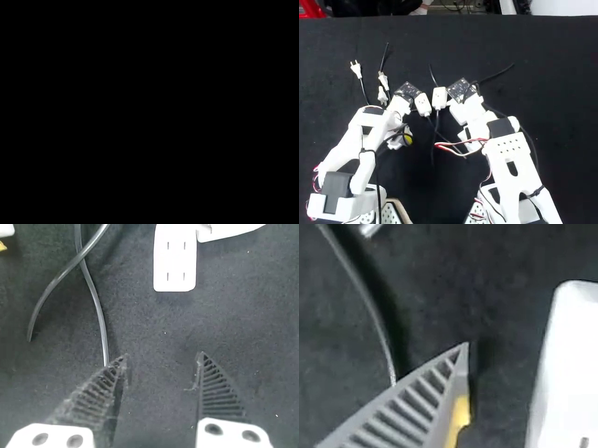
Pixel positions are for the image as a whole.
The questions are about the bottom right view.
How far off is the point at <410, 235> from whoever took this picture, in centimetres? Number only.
12

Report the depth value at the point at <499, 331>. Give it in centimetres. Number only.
12

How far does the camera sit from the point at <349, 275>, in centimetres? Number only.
12

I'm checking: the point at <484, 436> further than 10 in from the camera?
No

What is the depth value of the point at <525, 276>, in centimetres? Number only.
11

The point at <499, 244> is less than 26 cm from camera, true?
Yes

